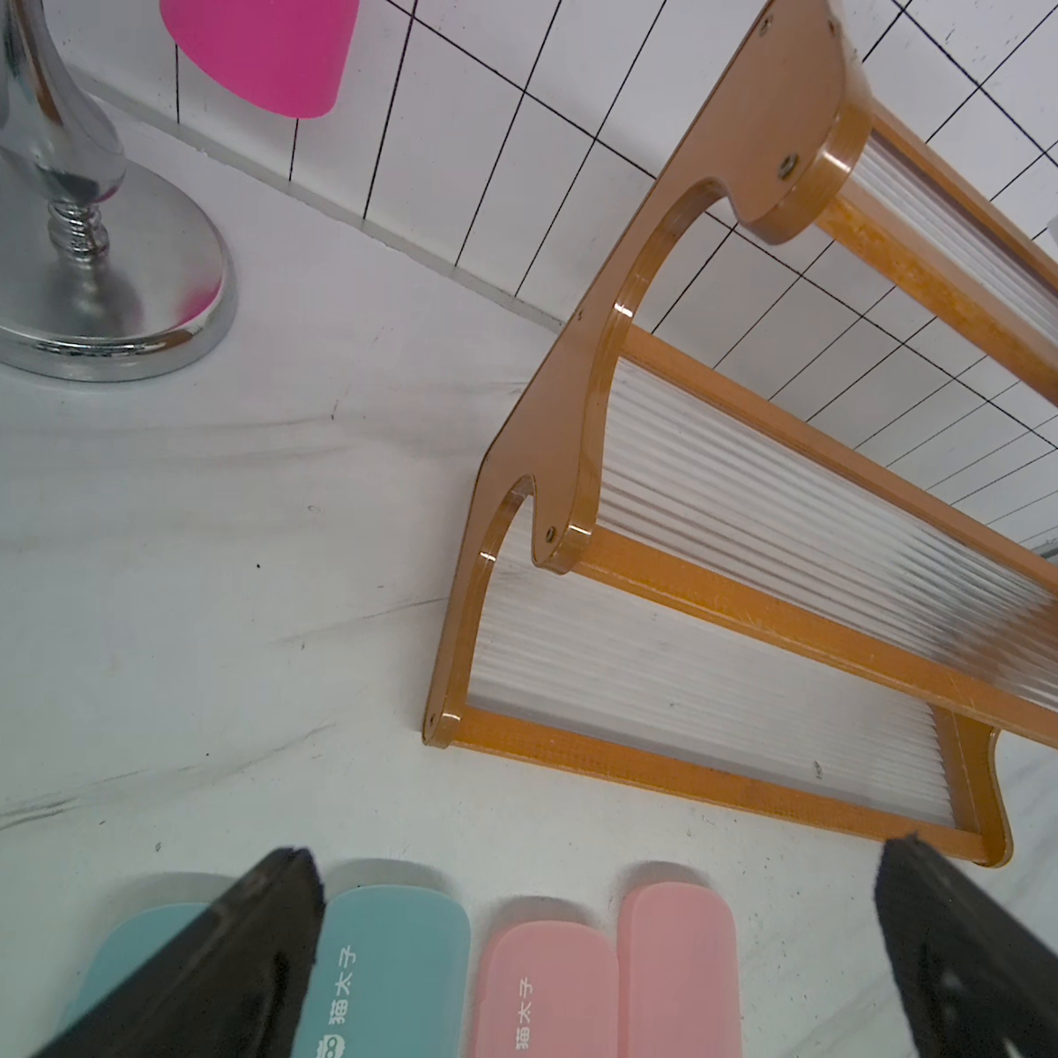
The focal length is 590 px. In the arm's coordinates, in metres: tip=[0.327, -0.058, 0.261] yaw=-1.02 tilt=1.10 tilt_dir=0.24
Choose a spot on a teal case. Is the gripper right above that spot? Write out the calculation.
Teal case: at (384, 997)
Spot straight below the gripper: (304, 899)
Error right in the picture ≈ 0.038 m
Error up in the picture ≈ -0.034 m
Picture right, in the arm's axes = (cos(yaw), sin(yaw)) = (cos(-1.02), sin(-1.02)) = (0.523, -0.852)
Picture up, in the arm's axes = (-sin(yaw), cos(yaw)) = (0.852, 0.523)
Move = error right * picture right + error up * picture up = 0.038 * (0.523, -0.852) + (-0.034) * (0.852, 0.523) = (-0.009, -0.050) m
New position = tip + move = (0.327, -0.058) + (-0.009, -0.050) = (0.318, -0.108) m
Length of the move = sqrt((-0.009)^2 + (-0.050)^2) = 0.051 m
Lined up (within 0.02 m)? 0.051 >= 0.02, so no
